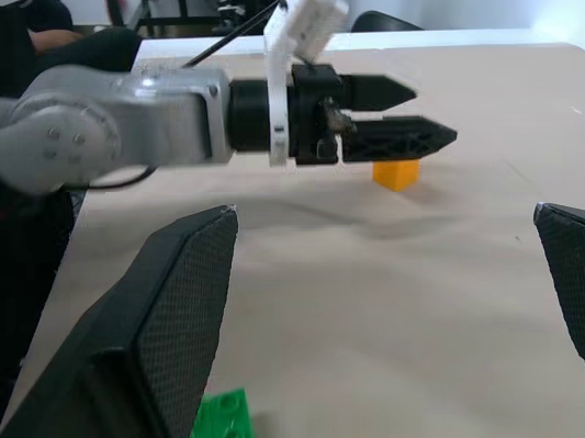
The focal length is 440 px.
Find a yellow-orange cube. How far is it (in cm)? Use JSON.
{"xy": [393, 175], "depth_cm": 37.4}
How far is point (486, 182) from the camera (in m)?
0.40
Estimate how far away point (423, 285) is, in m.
0.28
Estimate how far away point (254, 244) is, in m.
0.31
